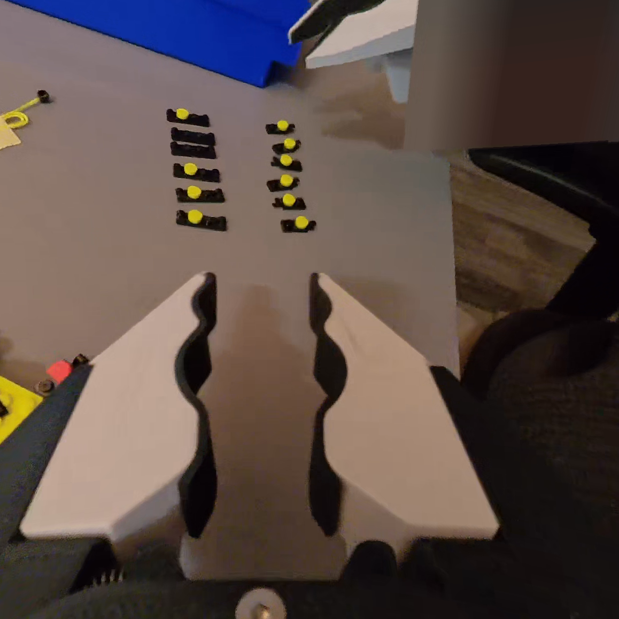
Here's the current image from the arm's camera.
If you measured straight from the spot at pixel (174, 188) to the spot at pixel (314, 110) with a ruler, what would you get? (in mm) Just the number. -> 158
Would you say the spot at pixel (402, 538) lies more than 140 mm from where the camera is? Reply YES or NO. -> NO
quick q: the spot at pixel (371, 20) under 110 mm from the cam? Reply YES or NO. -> NO
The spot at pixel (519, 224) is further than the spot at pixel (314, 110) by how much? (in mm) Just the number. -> 1386
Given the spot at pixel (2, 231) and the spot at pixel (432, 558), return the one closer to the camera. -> spot at pixel (432, 558)
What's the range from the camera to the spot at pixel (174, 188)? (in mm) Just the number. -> 256
